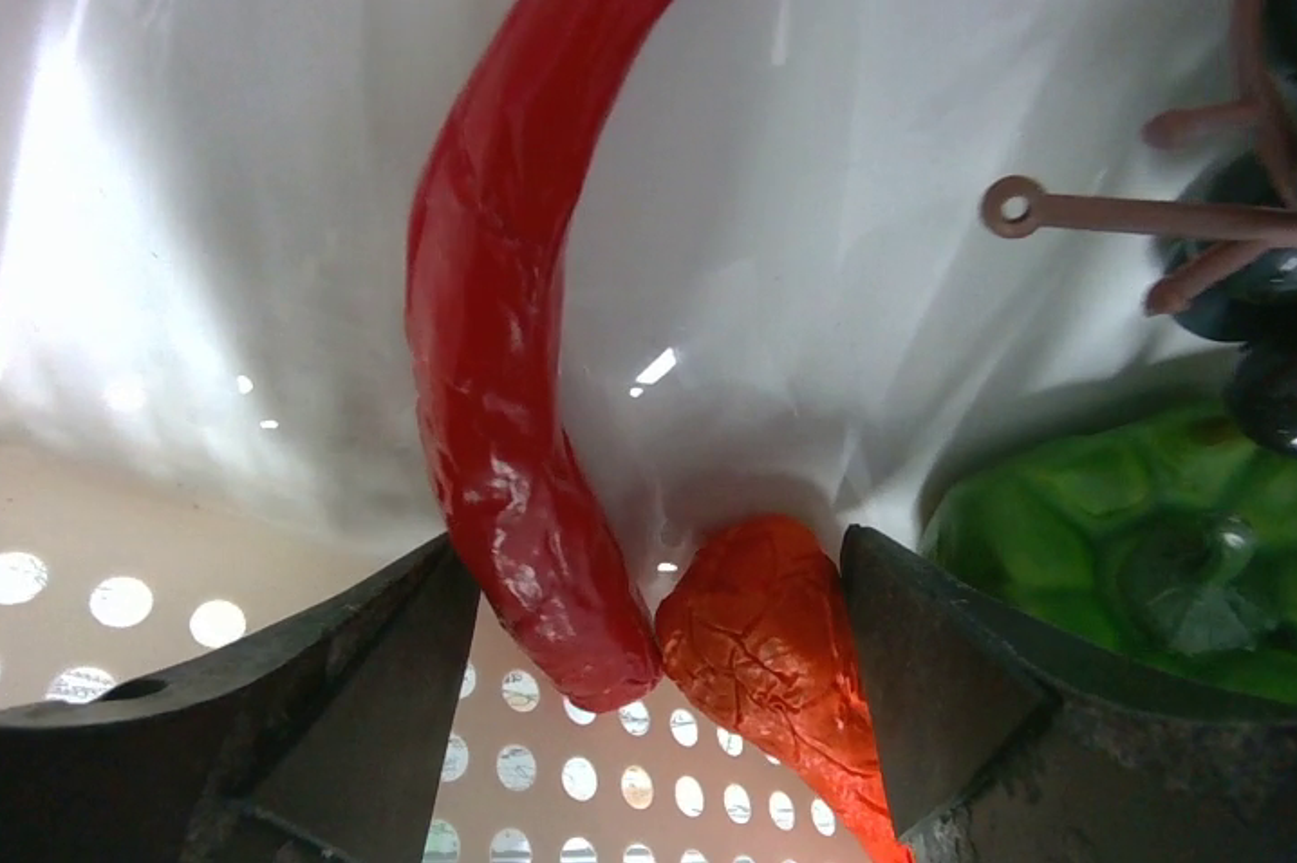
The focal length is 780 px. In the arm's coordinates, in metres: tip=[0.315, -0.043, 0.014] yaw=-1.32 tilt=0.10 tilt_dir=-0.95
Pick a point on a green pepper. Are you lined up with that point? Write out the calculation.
Green pepper: at (1216, 555)
Where the gripper would land: (658, 538)
Error right in the image ~ 0.078 m
Error up in the image ~ 0.030 m, after correcting for the viewing angle (in raw pixels, the point is below the landing spot)
Image right, in the arm's axes = (cos(yaw), sin(yaw)) = (cos(-1.32), sin(-1.32)) = (0.248, -0.969)
Image up, in the arm's axes = (-sin(yaw), cos(yaw)) = (0.969, 0.248)
Move = error right * image right + error up * image up = 0.078 * (0.248, -0.969) + 0.030 * (0.969, 0.248) = (0.048, -0.068) m
New position = tip + move = (0.315, -0.043) + (0.048, -0.068) = (0.363, -0.111) m
Distance to move = sqrt(0.048**2 + (-0.068)**2) = 0.083 m
Lined up (within 0.02 m)? 0.083 >= 0.02, so no
